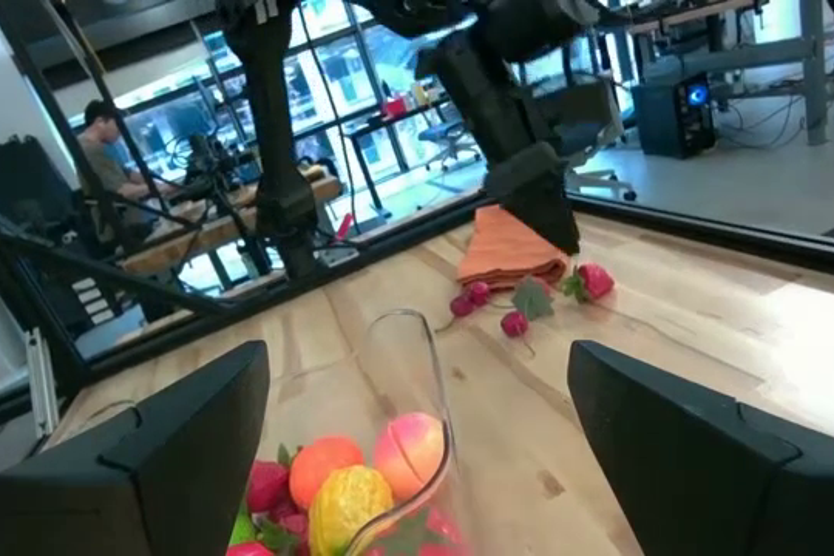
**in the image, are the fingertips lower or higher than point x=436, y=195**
lower

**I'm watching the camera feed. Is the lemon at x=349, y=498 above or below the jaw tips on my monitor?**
below

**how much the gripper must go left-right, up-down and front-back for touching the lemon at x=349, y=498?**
3.0 centimetres to the left; 15.3 centimetres down; 11.7 centimetres forward

